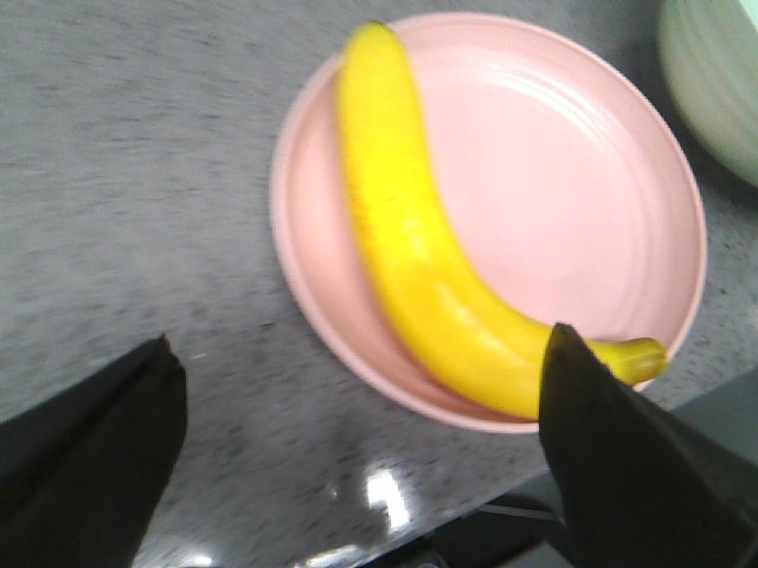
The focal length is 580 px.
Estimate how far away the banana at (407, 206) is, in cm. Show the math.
Real size ≈ 15.6 cm
Endpoints: (339, 75), (517, 416)
Size in pixels = sqrt((517 - 339)^2 + (416 - 75)^2) = 385 px
Distance = focal length * real size / size in pixels = 580 * 15.6 / 385 = 23.5 cm
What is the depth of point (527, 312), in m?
0.262
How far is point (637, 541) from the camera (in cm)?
7.9
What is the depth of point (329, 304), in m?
0.232
